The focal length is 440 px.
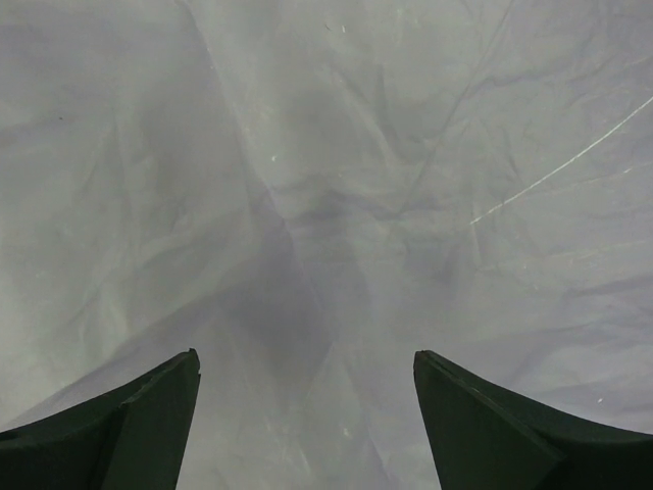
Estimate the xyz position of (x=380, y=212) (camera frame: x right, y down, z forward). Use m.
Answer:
(0.021, -0.013, 0.178)

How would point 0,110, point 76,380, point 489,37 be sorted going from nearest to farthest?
point 489,37
point 0,110
point 76,380

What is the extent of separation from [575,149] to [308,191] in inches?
3.97

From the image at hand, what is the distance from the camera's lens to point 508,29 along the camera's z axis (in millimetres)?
156

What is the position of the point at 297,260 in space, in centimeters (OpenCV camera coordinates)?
(-1.3, 0.7, 18.8)

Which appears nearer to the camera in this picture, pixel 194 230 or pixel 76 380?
pixel 194 230

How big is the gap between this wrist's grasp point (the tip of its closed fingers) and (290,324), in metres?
0.052

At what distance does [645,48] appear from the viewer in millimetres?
154

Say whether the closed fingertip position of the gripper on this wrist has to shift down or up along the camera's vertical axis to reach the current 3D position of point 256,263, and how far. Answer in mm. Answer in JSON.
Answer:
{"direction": "up", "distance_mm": 30}

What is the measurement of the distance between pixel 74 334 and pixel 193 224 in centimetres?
8.6

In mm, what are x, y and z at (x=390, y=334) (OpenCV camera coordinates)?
(27, 39, 192)

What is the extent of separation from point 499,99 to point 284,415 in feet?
0.541

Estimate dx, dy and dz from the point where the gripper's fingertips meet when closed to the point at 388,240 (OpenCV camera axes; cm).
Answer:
(3.2, -4.0, 3.6)

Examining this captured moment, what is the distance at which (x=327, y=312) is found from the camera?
193mm

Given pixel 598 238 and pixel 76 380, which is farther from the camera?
pixel 76 380

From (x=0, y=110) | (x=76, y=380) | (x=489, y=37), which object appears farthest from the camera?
(x=76, y=380)

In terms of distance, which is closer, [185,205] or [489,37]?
[489,37]

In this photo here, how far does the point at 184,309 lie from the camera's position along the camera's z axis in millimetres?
200

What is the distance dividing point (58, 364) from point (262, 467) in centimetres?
11.4

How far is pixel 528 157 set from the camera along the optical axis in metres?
0.167

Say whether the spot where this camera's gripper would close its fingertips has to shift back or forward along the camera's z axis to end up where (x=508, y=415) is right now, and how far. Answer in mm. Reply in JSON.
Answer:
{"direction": "back", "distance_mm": 62}

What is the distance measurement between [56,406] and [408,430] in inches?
7.02

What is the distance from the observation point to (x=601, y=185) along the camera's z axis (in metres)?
0.168

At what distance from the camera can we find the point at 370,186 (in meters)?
0.175

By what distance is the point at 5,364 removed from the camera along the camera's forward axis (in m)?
0.213

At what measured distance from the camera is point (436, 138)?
16.8 centimetres

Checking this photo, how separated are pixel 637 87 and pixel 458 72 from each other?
0.203 ft
